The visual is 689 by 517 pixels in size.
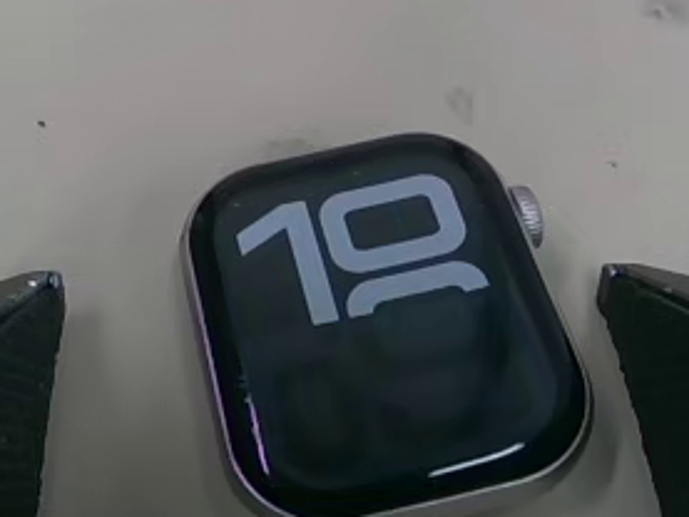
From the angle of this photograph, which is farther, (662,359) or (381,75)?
(381,75)

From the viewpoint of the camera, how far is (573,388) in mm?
96

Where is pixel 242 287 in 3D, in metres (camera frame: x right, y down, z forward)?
(-0.010, 0.003, 0.099)

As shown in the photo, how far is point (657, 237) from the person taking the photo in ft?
0.392

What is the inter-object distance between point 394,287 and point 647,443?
0.029 meters

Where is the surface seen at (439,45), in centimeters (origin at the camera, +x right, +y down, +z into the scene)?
(1.2, -2.8, 13.2)

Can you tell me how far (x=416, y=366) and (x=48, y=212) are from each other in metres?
0.050

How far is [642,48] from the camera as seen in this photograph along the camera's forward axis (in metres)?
0.133

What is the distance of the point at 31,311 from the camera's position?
97 mm

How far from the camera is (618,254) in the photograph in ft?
0.388

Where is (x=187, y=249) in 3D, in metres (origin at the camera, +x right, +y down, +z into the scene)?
(-0.017, -0.001, 0.105)

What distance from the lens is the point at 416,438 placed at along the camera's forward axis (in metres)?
0.092

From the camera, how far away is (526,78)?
0.130m

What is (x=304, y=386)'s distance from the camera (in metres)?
0.094

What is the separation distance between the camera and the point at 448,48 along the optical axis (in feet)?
0.433

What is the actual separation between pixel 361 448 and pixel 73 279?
4.2 cm

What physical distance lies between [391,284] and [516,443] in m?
0.019

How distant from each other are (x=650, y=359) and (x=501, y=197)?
0.071 ft

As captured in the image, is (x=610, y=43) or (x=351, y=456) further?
(x=610, y=43)

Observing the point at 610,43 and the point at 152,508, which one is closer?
the point at 152,508
